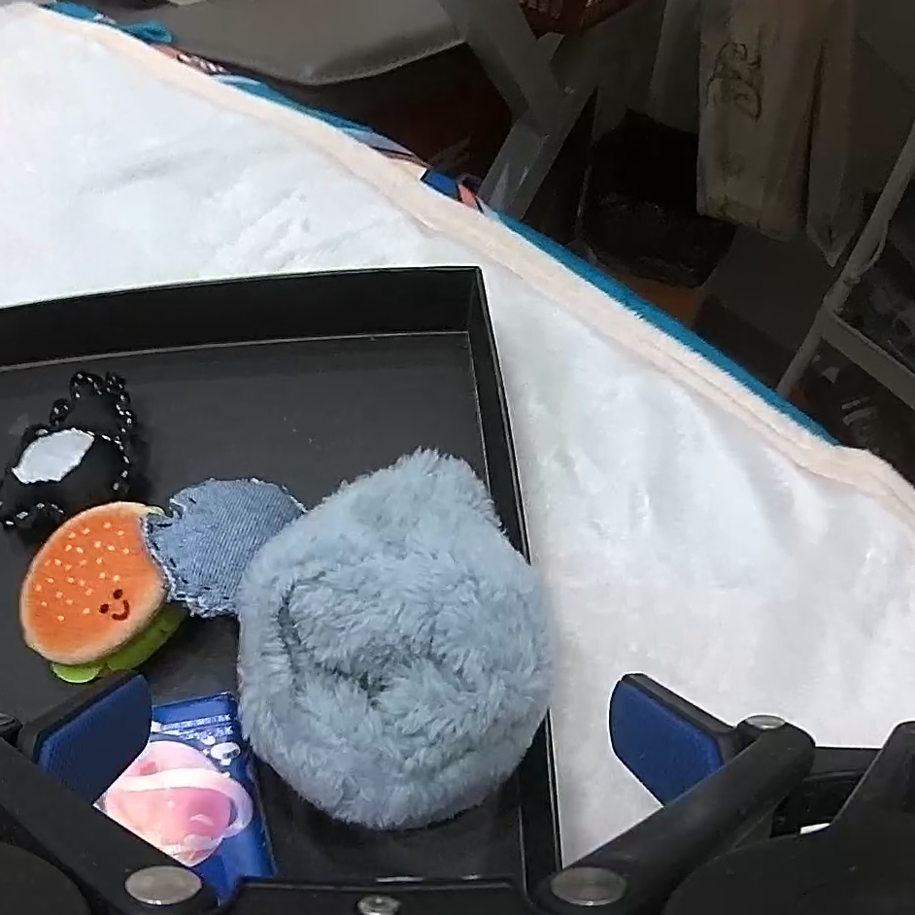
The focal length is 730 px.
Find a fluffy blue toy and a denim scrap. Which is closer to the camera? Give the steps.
Fluffy blue toy: at (398, 639), depth ≈ 16.0 cm
Denim scrap: at (220, 547), depth ≈ 20.8 cm
Comparison: 16.0 < 20.8
Answer: fluffy blue toy
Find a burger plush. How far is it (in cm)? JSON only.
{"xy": [96, 592], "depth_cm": 20.3}
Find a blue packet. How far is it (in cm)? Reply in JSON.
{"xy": [204, 795], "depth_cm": 18.3}
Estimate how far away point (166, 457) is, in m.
0.261
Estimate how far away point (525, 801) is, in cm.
19.2
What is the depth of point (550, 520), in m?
0.240
